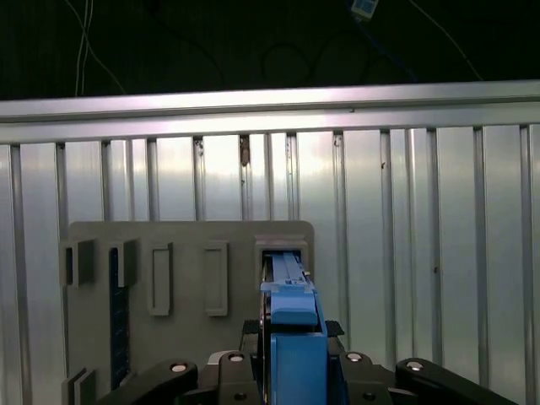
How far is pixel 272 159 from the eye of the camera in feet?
0.946

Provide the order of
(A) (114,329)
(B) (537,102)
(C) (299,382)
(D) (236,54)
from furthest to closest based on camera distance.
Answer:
(D) (236,54) > (B) (537,102) > (A) (114,329) > (C) (299,382)

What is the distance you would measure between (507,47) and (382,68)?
40.7cm

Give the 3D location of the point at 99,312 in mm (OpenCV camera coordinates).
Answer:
(-143, 90, 282)

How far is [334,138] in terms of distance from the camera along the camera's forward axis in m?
0.291

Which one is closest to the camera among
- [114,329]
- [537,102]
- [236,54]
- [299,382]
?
[299,382]

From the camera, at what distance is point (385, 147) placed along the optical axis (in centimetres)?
29.1

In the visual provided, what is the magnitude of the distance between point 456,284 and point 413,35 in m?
1.048

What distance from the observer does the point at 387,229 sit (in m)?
0.290

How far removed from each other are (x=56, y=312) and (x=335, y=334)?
0.861ft

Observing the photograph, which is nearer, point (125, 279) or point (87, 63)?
point (125, 279)

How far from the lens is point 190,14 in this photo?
1.088 m

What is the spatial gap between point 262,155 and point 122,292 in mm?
161

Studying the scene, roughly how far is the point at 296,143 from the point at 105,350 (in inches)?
9.46

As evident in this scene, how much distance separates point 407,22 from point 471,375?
1118 mm

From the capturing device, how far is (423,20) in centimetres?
107.5

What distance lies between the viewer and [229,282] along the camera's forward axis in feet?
0.917

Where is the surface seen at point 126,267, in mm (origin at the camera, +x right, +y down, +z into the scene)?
(-112, 49, 263)

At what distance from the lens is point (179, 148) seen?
0.946ft

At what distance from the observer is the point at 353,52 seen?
3.527 ft

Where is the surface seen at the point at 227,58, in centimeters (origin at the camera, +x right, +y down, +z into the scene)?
(-13.1, -47.8, 107.9)

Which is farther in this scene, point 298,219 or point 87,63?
point 87,63
